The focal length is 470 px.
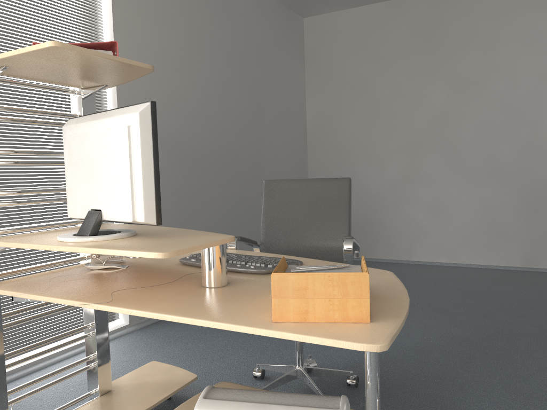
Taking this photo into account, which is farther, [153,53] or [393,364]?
[153,53]

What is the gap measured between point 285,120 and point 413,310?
8.93ft

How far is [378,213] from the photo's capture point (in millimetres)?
5593

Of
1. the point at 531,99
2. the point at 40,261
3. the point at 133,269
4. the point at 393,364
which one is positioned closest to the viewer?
the point at 133,269

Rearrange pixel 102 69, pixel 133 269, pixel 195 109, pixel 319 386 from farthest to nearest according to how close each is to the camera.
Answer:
pixel 195 109
pixel 319 386
pixel 133 269
pixel 102 69

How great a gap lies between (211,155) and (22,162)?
2477mm

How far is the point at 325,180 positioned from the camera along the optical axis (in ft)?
8.32

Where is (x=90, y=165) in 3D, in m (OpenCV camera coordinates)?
(-0.61, -0.13, 1.58)

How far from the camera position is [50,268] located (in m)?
2.89

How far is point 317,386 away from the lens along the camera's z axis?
2388mm

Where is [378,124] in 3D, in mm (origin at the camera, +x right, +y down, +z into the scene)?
(1222, -942, 5515)

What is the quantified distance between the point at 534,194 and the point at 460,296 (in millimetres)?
1621

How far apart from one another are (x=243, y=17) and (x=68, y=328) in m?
3.27

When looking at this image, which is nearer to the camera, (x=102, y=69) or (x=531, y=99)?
(x=102, y=69)

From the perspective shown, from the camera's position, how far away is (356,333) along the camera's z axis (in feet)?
3.33

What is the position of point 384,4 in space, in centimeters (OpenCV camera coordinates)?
(126, -228, 538)

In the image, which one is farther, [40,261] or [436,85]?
[436,85]

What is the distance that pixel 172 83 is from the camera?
375cm

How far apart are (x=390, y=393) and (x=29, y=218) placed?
2.21 metres

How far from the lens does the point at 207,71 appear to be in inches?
163

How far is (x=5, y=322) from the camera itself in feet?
8.66

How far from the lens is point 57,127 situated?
9.60 feet

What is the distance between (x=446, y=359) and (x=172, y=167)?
7.82 ft
